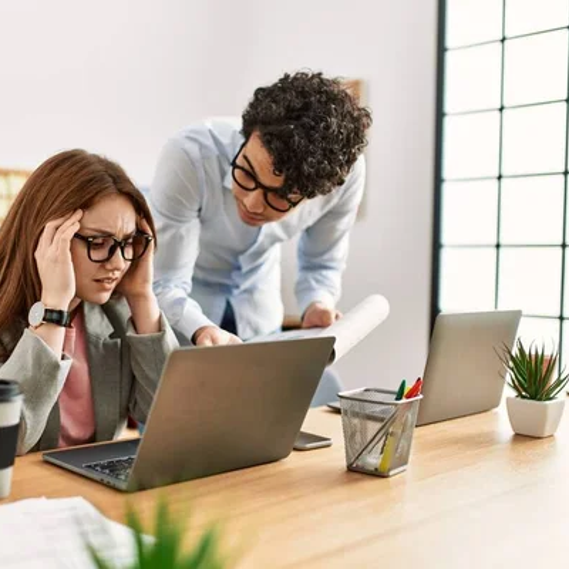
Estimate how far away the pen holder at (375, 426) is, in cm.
117.7
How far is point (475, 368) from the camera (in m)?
1.534
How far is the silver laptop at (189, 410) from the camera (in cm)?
109.0
